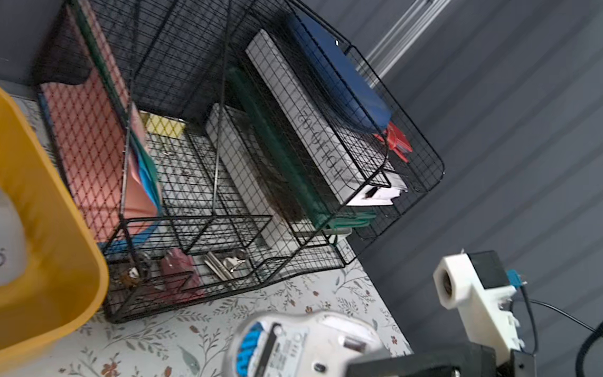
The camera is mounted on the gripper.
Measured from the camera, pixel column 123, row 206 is 34.2 cm away.
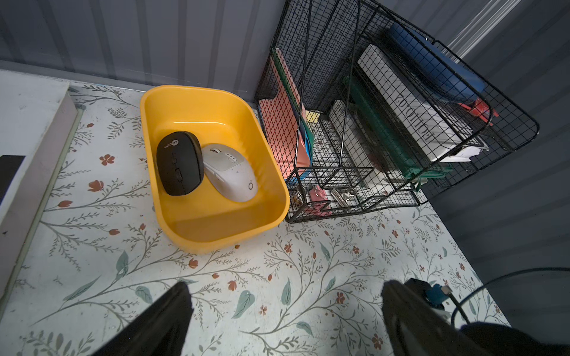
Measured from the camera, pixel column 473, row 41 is 50.9 cm away.
